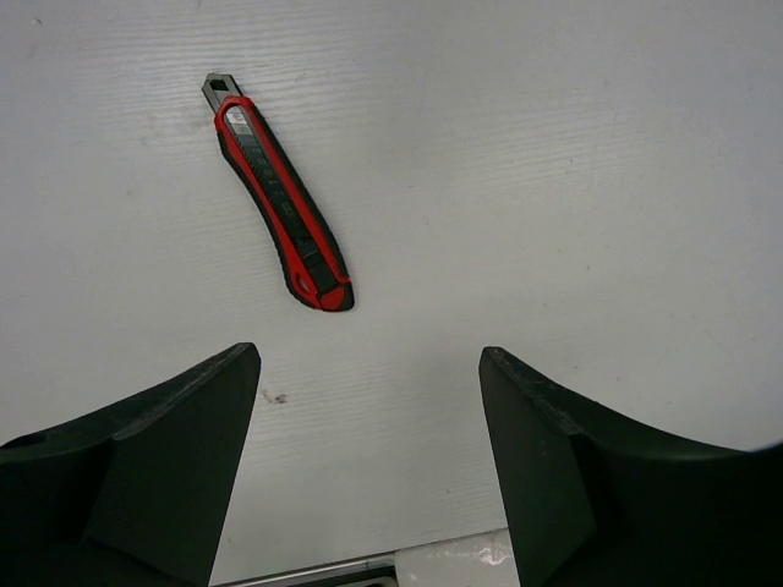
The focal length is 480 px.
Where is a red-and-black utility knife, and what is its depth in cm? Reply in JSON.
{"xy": [311, 259], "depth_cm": 29.4}
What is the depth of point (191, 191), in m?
0.297
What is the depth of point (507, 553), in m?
0.367
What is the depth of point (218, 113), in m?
0.277
